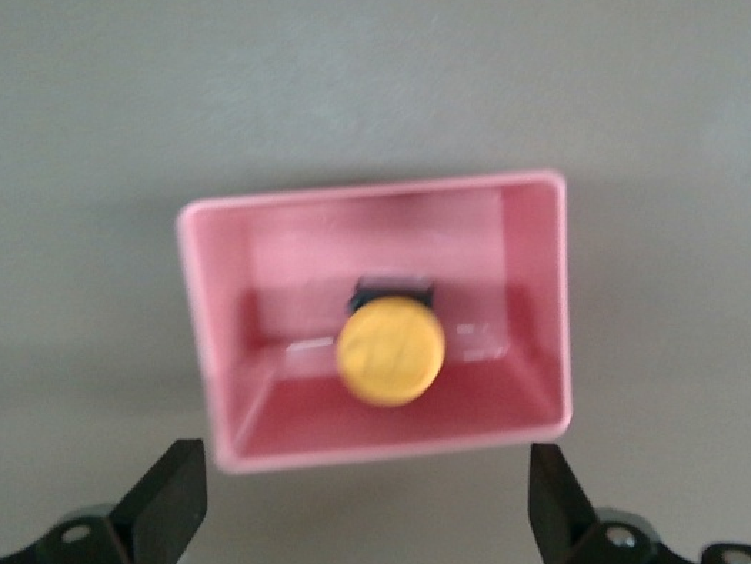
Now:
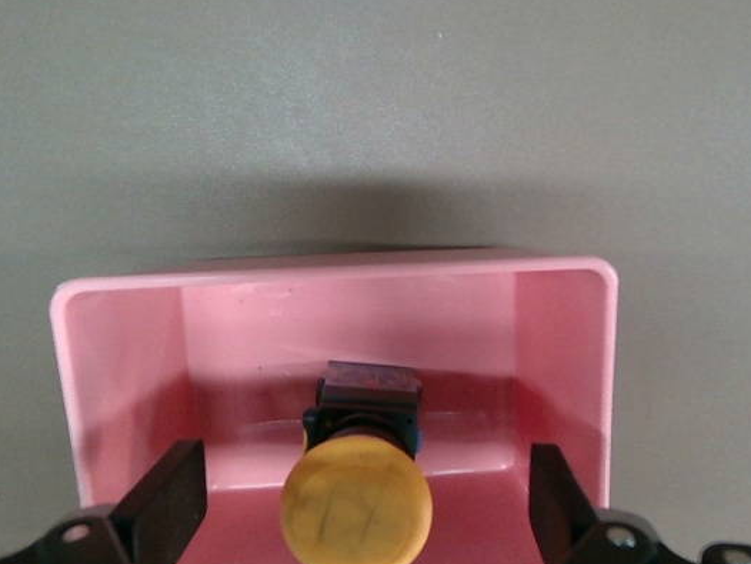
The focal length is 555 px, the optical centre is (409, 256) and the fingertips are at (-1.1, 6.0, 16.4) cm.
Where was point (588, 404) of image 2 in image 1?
[550, 287]
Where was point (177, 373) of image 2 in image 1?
[252, 288]
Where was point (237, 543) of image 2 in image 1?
[303, 408]
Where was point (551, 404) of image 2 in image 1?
[527, 297]
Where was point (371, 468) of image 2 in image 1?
[401, 316]
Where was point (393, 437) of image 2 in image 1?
[415, 298]
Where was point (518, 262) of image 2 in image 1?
[492, 177]
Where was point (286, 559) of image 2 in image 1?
[340, 414]
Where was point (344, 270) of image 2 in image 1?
[371, 191]
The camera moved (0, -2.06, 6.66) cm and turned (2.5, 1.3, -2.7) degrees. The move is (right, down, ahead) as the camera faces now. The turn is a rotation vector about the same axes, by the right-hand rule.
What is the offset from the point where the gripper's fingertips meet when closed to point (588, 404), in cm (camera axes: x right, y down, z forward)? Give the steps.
Match in image 1: (550, 287)
Lens distortion: small
With the camera's turn undone = (550, 287) rotated by (-2.5, -1.3, 2.7) degrees = (535, 317)
Disparity in y = 317 - 404 = -87 px
Pixels from centre = 317 - 256 = 61 px
Depth = (focal length · move down - pixels from centre · move ahead) / disparity = (555 · (-2.06) - 61 · 6.66) / (-87) = (-1143.3 - 406.26) / (-87) = -1549.56 / (-87) = 17.8 cm
Right of the camera = (x - centre x) · depth / focal length = (588 - 409) · 17.8 / 555 = 5.7 cm
Down from the camera = (y - centre y) · depth / focal length = (404 - 256) · 17.8 / 555 = 4.7 cm
From the fingertips = (right, down, depth) - fingertips = (5.7, 4.7, 17.8) - (-1.1, 6.0, 16.4) = (6.8, -1.3, 1.4) cm
Between the fingers? no
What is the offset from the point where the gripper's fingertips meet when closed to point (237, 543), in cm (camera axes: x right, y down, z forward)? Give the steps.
Match in image 1: (303, 408)
Lens distortion: small
With the camera's turn undone = (303, 408) rotated by (-2.5, -1.3, 2.7) degrees = (281, 430)
Disparity in y = 430 - 543 = -113 px
Pixels from centre = 430 - 256 = 174 px
Depth = (focal length · move down - pixels from centre · move ahead) / disparity = (555 · (-2.06) - 174 · 6.66) / (-113) = (-1143.3 - 1158.84) / (-113) = -2302.14 / (-113) = 20.4 cm
Right of the camera ≈ -6.4 cm
Down from the camera ≈ 10.7 cm
From the fingertips = (right, down, depth) - fingertips = (-6.4, 10.7, 20.4) - (-1.1, 6.0, 16.4) = (-5.3, 4.7, 4.0) cm
Between the fingers? no
